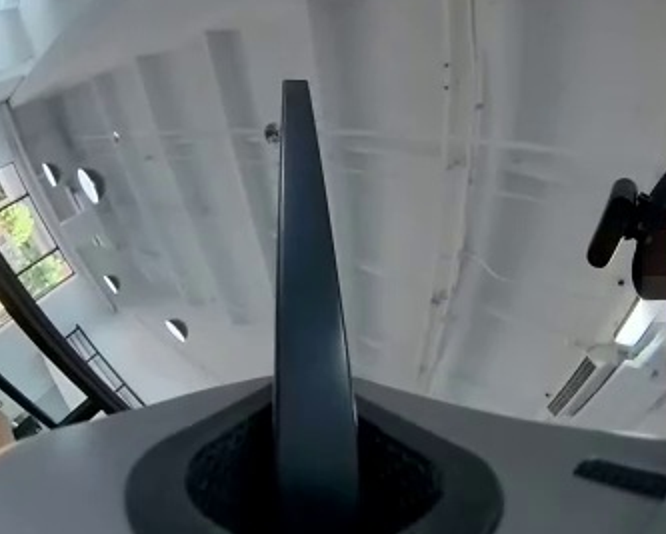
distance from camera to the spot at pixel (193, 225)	16 feet
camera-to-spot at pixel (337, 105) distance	9 feet
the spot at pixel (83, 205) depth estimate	18 feet
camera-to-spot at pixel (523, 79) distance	6 feet
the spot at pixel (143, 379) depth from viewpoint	19 feet
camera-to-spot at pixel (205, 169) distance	13 feet
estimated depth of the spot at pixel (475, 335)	11 feet
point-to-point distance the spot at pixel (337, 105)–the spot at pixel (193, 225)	11 feet
